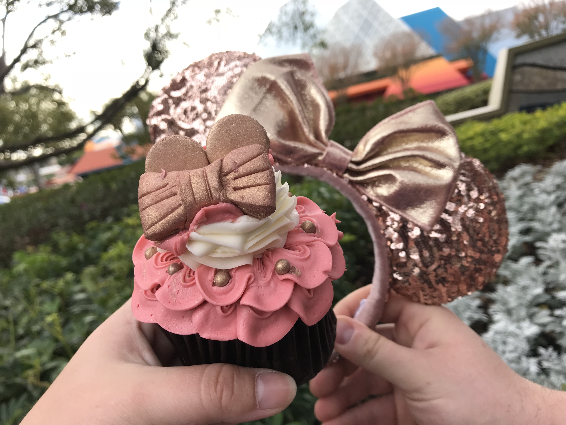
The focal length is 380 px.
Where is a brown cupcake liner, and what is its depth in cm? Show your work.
Location: (275, 357)
Edge pixels: (176, 352), (333, 348)
Size in pixels = sqrt((333 - 176)**2 + (352 - 348)**2) = 157 px
Real size ~ 7.4 cm
Distance from the camera = focal length * real size / size in pixels = 380 * 7.4 / 157 = 17.9 cm
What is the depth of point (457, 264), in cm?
20.4
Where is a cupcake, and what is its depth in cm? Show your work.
Location: (234, 255)
Edge pixels: (179, 135), (297, 384)
Size in pixels = sqrt((297 - 179)**2 + (384 - 135)**2) = 276 px
Real size ~ 11.5 cm
Distance from the camera = focal length * real size / size in pixels = 380 * 11.5 / 276 = 15.8 cm
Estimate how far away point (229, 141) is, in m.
0.161
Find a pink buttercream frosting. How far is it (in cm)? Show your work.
Location: (247, 285)
Edge pixels: (132, 302), (344, 266)
Size in pixels = sqrt((344 - 132)**2 + (302 - 266)**2) = 215 px
Real size ~ 8.9 cm
Distance from the camera = focal length * real size / size in pixels = 380 * 8.9 / 215 = 15.7 cm
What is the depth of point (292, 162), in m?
0.210
